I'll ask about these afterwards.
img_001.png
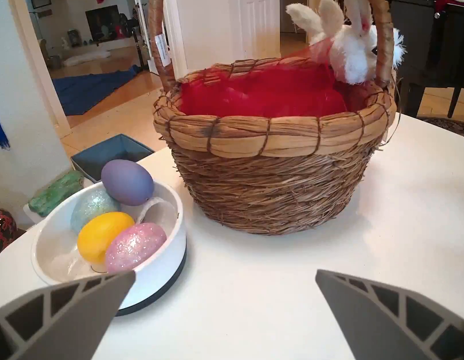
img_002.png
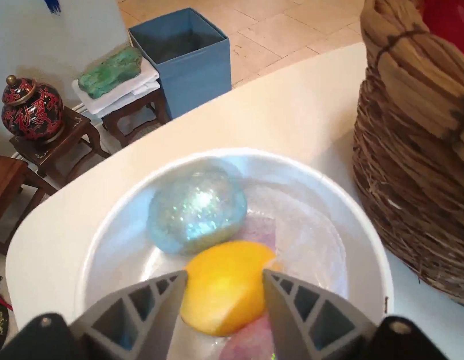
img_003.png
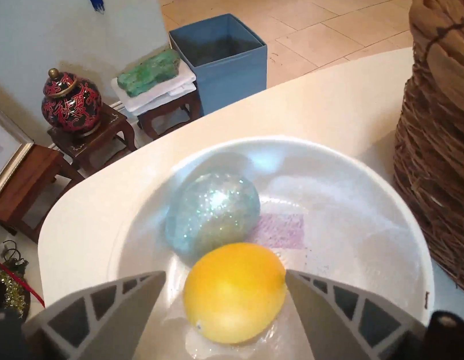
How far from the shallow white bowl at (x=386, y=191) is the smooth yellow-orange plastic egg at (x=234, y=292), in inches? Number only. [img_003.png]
3.3

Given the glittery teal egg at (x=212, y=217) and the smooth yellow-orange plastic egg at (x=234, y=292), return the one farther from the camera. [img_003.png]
glittery teal egg

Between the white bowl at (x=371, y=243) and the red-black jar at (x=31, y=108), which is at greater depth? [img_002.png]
red-black jar

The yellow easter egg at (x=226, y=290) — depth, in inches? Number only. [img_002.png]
4.4

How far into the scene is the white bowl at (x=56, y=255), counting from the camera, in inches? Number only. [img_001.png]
9.5

